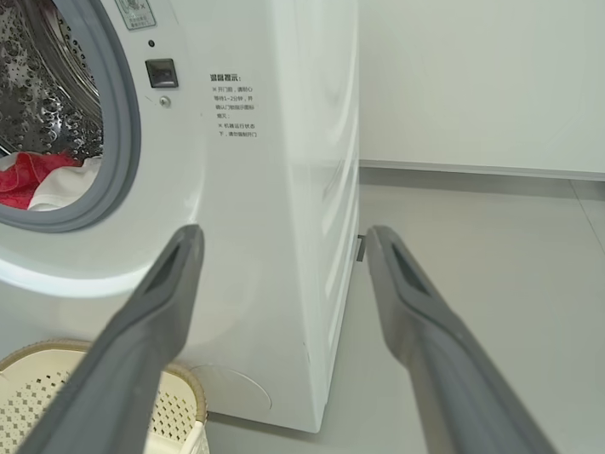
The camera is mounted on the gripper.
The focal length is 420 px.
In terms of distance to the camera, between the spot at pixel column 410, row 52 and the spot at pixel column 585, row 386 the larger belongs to the spot at pixel column 410, row 52.
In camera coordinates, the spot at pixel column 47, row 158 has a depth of forty-nine centimetres.
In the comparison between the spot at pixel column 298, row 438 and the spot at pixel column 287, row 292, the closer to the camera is the spot at pixel column 287, row 292.
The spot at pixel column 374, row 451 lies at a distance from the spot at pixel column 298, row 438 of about ten centimetres.
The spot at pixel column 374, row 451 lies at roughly fifty-four centimetres from the camera.
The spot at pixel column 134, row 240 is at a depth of forty-one centimetres.
